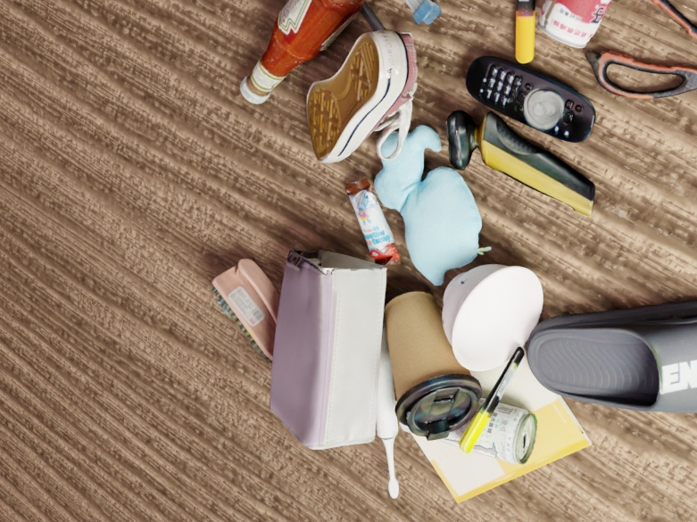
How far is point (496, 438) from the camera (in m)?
0.871
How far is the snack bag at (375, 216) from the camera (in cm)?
92.1
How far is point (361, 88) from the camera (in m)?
0.786
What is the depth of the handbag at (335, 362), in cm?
92.5
